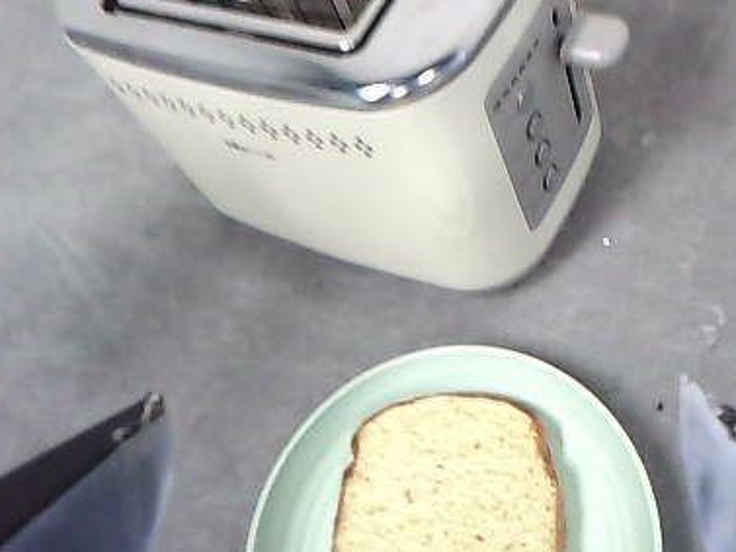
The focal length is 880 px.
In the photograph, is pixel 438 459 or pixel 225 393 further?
pixel 225 393

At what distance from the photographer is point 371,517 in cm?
43.5

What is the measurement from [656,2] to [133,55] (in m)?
0.344

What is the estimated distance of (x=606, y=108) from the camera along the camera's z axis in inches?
21.35

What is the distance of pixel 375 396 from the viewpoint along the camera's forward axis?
0.483 meters

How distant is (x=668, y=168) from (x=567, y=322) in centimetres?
11.4

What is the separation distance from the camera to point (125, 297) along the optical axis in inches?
23.76

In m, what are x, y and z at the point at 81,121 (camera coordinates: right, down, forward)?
(-0.228, -0.124, 0.719)

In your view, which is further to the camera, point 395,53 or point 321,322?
point 321,322

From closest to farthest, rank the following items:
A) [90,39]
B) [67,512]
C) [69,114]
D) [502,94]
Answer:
[67,512]
[502,94]
[90,39]
[69,114]

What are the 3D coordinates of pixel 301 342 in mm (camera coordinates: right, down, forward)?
(-40, 40, 533)

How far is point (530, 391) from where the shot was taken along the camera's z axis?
447 millimetres

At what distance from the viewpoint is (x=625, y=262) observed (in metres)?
0.482

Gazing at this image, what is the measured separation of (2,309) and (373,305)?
0.279 metres

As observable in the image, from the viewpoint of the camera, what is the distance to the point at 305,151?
42.0cm

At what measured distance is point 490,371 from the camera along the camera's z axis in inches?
17.97

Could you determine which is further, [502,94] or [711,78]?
[711,78]

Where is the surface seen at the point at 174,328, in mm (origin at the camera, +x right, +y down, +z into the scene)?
(-123, 33, 574)

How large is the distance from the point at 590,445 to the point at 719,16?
30.1 cm

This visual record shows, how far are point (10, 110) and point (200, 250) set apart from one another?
272 millimetres

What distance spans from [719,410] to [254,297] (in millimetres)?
457

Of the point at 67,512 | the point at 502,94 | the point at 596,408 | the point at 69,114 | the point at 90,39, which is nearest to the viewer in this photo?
the point at 67,512

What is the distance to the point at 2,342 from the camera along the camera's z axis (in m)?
0.621
